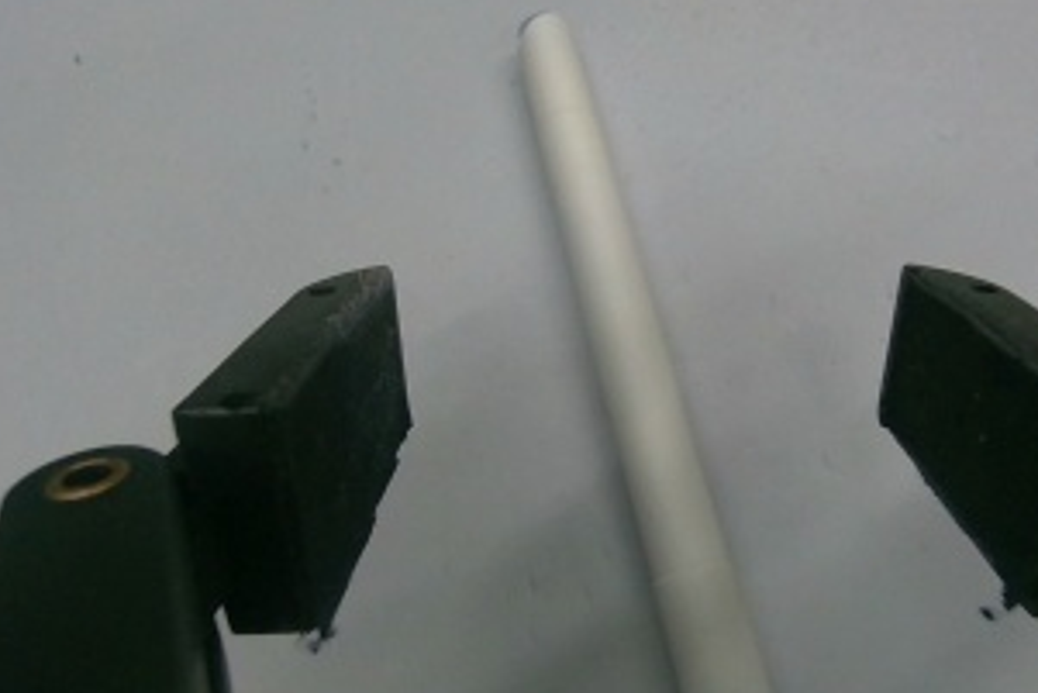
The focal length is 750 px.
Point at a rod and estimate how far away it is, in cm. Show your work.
Location: (636, 380)
Opposite edges: (606, 407), (679, 385)
Span in the image = √((679 - 606)² + (407 - 385)²) = 76 px
Real span ≈ 1.3 cm
Distance = focal length × real span / span in the image = 750 × 1.3 / 76 = 12.8 cm
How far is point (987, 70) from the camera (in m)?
0.157
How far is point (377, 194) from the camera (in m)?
0.155
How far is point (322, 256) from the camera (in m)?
0.150
